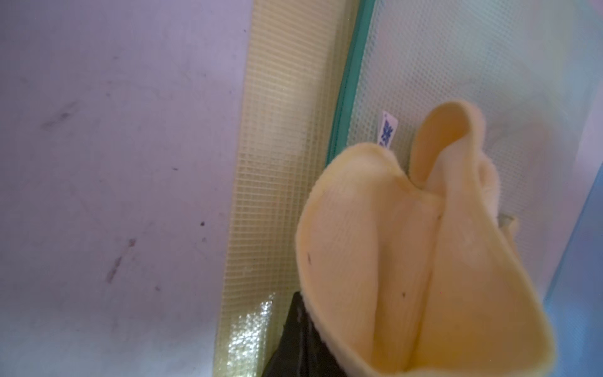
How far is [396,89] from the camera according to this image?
0.110 metres

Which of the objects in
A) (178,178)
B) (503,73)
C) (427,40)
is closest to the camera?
(178,178)

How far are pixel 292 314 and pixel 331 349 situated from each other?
0.066 ft

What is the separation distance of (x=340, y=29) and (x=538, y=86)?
0.170m

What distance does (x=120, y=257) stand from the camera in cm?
8.1

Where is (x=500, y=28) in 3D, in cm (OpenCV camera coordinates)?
(13.0, -9.6, 13.7)

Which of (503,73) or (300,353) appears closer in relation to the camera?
(300,353)

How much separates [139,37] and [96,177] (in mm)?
50

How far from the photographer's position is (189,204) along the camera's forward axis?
87mm

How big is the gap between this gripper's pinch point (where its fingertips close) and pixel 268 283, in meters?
0.019

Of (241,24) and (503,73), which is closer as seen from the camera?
(241,24)

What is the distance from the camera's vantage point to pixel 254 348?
0.104m

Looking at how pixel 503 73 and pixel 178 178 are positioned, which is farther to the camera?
pixel 503 73

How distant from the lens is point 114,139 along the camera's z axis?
77mm

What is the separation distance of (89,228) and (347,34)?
0.132 meters

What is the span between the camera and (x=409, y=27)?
11.1cm

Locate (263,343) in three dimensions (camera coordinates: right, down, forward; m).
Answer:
(-0.019, 0.074, 0.105)

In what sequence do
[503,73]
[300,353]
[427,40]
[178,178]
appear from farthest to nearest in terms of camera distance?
[503,73], [427,40], [178,178], [300,353]

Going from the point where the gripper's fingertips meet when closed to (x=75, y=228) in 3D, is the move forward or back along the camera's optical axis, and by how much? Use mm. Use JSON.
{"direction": "back", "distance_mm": 20}

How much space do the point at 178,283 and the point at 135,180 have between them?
43mm

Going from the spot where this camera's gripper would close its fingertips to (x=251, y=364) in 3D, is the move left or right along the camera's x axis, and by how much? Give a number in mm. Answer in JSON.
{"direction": "left", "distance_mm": 25}

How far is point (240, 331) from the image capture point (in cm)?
10.0

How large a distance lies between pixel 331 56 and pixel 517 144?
0.157 m

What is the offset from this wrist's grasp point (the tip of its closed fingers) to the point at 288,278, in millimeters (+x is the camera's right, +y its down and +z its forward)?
(-6, -6, 11)

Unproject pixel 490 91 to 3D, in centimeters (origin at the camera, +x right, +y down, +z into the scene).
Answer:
(12.5, -5.8, 13.8)

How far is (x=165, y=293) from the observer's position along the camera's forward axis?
0.088 meters

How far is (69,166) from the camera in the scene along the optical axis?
7.4cm
